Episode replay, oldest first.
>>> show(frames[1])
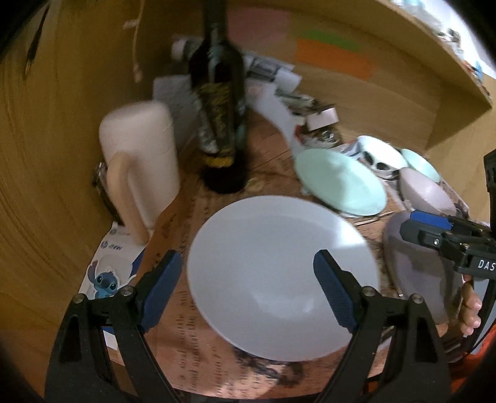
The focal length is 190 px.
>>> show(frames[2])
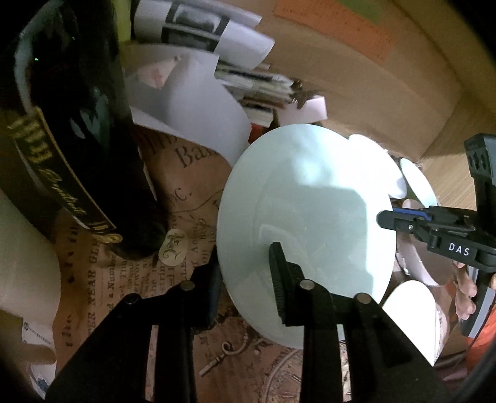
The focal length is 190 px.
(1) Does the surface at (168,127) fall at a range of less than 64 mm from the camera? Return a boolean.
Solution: False
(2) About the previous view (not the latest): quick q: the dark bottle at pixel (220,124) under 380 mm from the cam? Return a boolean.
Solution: True
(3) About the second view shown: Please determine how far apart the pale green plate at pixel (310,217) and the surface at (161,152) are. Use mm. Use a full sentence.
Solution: The distance of the pale green plate at pixel (310,217) from the surface at (161,152) is about 133 mm.
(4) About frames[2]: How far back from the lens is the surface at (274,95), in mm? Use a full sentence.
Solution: From the lens, the surface at (274,95) is about 158 mm away.
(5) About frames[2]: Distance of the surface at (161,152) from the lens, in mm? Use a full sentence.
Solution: The range from the camera to the surface at (161,152) is 139 mm.
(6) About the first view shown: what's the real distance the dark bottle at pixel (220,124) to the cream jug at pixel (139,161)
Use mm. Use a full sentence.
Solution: From the dark bottle at pixel (220,124) to the cream jug at pixel (139,161) it is 106 mm.
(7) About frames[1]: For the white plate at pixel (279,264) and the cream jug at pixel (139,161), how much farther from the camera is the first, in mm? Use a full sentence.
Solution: Along the depth axis, the white plate at pixel (279,264) lies beyond the cream jug at pixel (139,161) by 38 mm.
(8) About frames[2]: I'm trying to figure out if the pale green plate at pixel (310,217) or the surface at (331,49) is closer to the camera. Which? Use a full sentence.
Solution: Between the pale green plate at pixel (310,217) and the surface at (331,49), the lens is nearest to the pale green plate at pixel (310,217).
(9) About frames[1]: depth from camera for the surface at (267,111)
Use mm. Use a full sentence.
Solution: From where the picture was taken, the surface at (267,111) is about 286 mm away.
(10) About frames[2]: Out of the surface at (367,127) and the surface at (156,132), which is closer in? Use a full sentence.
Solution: Of the surface at (367,127) and the surface at (156,132), the shallower in depth is the surface at (156,132).
